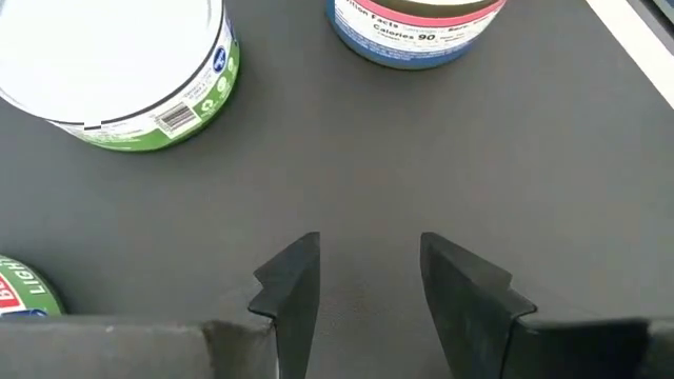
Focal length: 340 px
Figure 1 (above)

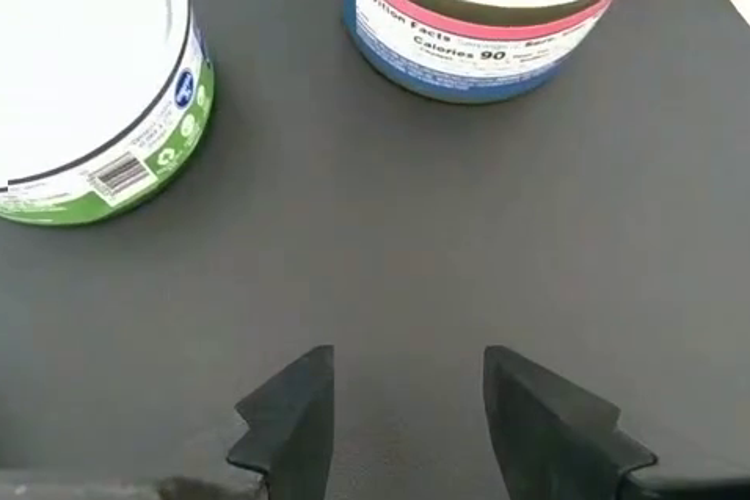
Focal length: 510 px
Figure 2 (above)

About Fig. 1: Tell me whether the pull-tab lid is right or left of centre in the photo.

Left.

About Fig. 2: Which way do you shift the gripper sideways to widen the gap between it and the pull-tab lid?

Right.

